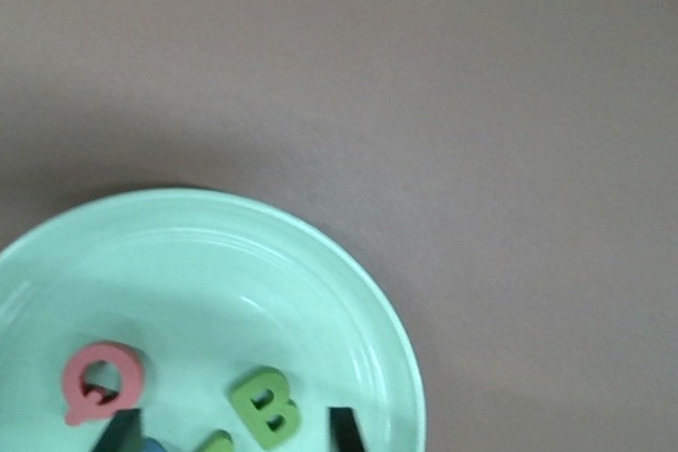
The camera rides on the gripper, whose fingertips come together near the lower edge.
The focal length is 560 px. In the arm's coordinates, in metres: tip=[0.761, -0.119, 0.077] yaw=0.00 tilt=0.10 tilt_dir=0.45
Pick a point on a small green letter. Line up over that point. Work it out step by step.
Small green letter: pixel (262, 402)
Where the gripper would land: (228, 362)
Offset right in the picture: about 0.014 m
Offset up in the picture: about -0.018 m
Picture right, in the arm's axes = (cos(yaw), sin(yaw)) = (cos(0.00), sin(0.00)) = (1.000, 0.000)
Picture up, in the arm's axes = (-sin(yaw), cos(yaw)) = (0.000, 1.000)
Move = offset right * picture right + offset up * picture up = 0.014 * (1.000, 0.000) + (-0.018) * (0.000, 1.000) = (0.014, -0.018) m
New position = tip + move = (0.761, -0.119) + (0.014, -0.018) = (0.775, -0.137) m
Distance to move = sqrt(0.014^2 + (-0.018)^2) = 0.023 m
Lined up already (within 0.02 m)? 0.023 >= 0.02, so no
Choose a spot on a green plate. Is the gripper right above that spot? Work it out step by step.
Green plate: pixel (214, 283)
Where the gripper would land: (228, 362)
Offset right in the picture: about -0.005 m
Offset up in the picture: about 0.034 m
Picture right, in the arm's axes = (cos(yaw), sin(yaw)) = (cos(0.00), sin(0.00)) = (1.000, 0.000)
Picture up, in the arm's axes = (-sin(yaw), cos(yaw)) = (0.000, 1.000)
Move = offset right * picture right + offset up * picture up = -0.005 * (1.000, 0.000) + 0.034 * (0.000, 1.000) = (-0.005, 0.034) m
New position = tip + move = (0.761, -0.119) + (-0.005, 0.034) = (0.756, -0.085) m
Distance to move = sqrt((-0.005)^2 + 0.034^2) = 0.034 m
Lined up (within 0.02 m)? 0.034 >= 0.02, so no
